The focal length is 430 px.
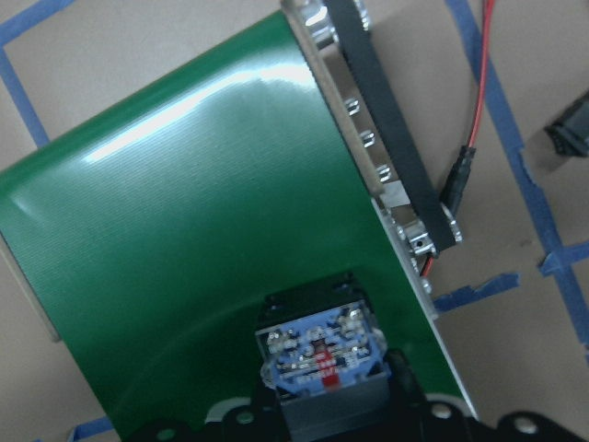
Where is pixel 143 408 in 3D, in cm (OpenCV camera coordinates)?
(-6.9, 8.3, 19.2)

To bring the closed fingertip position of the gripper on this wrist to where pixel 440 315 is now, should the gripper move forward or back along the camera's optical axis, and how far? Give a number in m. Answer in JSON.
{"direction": "forward", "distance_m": 0.080}

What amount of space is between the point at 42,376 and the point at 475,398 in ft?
0.910

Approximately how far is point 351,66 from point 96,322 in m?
0.151

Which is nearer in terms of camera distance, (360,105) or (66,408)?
(360,105)

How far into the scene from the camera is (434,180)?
0.226 metres

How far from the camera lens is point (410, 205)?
186 millimetres

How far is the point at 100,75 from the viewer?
0.241m

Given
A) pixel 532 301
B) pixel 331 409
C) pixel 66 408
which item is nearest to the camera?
pixel 331 409

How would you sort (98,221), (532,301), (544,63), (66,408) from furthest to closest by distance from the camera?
(66,408)
(532,301)
(544,63)
(98,221)

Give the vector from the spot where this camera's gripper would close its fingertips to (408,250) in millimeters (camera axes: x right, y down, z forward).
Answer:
(34, -46, 19)

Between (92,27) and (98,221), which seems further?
(92,27)

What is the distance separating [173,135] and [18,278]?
96 mm

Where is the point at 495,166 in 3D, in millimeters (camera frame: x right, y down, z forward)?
(103, -29, 221)

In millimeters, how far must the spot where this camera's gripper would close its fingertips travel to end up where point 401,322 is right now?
35

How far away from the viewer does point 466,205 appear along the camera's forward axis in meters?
0.227

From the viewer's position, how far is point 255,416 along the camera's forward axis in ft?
0.368

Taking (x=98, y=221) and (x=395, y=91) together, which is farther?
(x=395, y=91)

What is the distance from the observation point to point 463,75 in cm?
21.5

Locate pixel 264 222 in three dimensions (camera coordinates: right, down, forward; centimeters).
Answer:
(-1.3, 0.0, 16.8)

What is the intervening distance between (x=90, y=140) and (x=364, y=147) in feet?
0.359

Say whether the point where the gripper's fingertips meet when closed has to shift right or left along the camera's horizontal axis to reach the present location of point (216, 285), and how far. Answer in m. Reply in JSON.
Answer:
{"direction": "left", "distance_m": 0.045}

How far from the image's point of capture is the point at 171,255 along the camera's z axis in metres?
0.175

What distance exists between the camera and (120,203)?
17.4 cm

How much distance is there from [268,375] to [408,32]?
0.177m

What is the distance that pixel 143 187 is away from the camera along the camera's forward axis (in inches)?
6.76

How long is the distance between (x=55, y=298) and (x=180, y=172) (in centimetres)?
8.1
